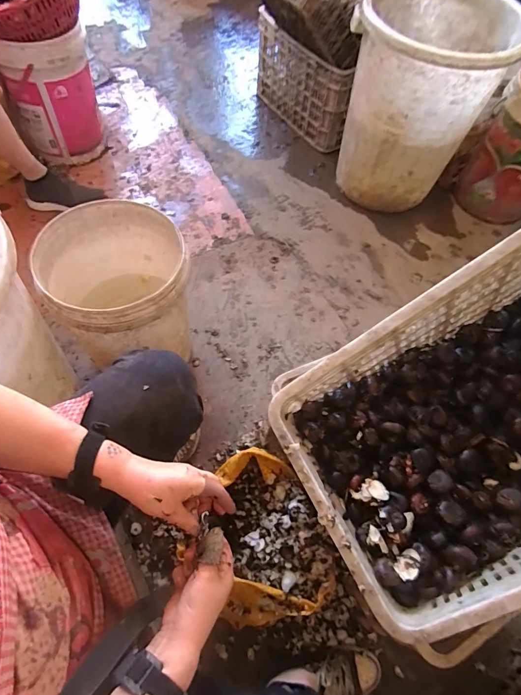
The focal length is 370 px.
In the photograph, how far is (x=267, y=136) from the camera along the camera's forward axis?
67.58 inches

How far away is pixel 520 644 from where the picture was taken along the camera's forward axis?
0.73 metres

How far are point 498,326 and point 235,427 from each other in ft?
2.01

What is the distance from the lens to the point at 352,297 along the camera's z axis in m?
1.28

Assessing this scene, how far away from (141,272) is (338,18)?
105.2 centimetres

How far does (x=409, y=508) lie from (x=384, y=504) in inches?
1.63

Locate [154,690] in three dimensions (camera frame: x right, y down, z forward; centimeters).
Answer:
(-10.5, 34.1, 31.7)

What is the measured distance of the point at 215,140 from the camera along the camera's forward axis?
64.49 inches

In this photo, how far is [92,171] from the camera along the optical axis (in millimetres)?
1504

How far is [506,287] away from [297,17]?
1.26m

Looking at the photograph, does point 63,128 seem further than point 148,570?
Yes

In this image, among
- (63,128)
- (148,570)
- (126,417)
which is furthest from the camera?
(63,128)

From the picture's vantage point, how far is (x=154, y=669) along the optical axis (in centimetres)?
33.0

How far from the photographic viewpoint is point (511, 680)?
2.147 feet

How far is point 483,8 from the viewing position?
4.248 feet

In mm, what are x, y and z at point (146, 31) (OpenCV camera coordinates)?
(-588, -1575, 2089)

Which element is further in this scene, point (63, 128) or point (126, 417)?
point (63, 128)

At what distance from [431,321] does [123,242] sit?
71.4cm

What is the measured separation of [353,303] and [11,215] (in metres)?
1.27

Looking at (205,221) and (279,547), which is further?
(205,221)

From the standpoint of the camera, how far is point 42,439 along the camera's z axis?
36.9 centimetres

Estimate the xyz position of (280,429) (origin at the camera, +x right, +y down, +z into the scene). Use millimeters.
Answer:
(29, 126, 538)

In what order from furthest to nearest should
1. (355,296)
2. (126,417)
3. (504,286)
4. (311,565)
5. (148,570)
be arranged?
(355,296), (148,570), (311,565), (504,286), (126,417)
